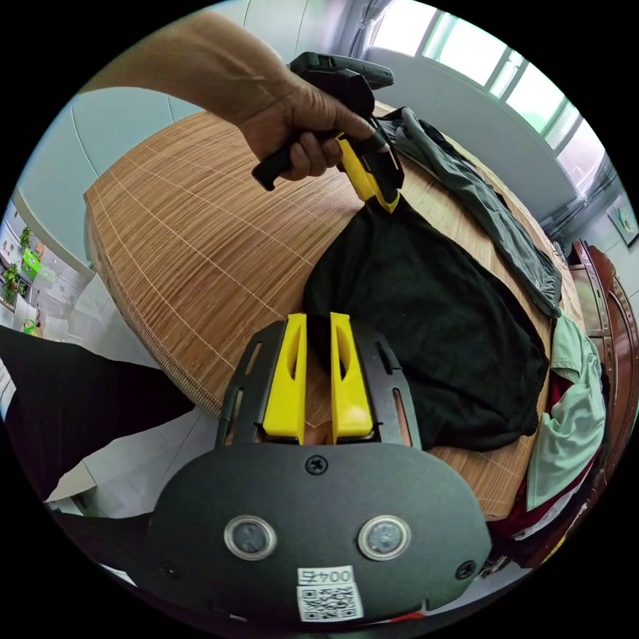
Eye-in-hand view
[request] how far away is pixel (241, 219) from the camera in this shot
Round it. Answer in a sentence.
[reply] The distance from the camera to pixel (241, 219) is 8 inches.
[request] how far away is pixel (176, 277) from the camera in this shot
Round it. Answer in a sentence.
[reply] The distance from the camera to pixel (176, 277) is 6 inches.
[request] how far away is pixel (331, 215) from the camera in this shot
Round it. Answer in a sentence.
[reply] The distance from the camera to pixel (331, 215) is 8 inches.
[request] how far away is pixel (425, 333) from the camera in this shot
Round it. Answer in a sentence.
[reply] The distance from the camera to pixel (425, 333) is 7 inches.
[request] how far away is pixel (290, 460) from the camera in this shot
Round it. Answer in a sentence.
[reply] The distance from the camera to pixel (290, 460) is 2 inches.
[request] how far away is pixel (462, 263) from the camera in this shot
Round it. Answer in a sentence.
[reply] The distance from the camera to pixel (462, 263) is 8 inches.
